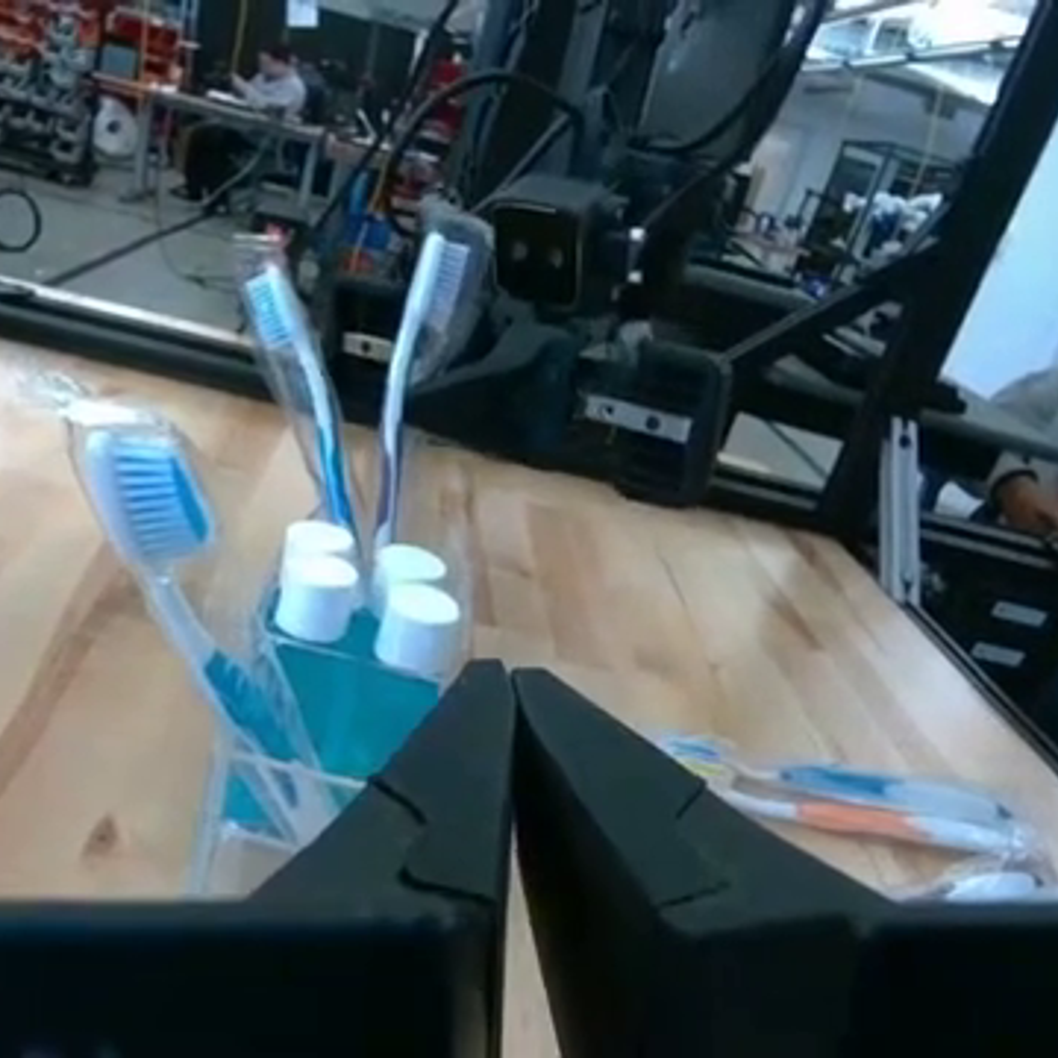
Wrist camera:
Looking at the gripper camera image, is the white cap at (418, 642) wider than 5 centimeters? No
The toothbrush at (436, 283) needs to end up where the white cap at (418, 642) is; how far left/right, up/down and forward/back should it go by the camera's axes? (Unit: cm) left: 0.6, down: 12.7 and back: 7.3
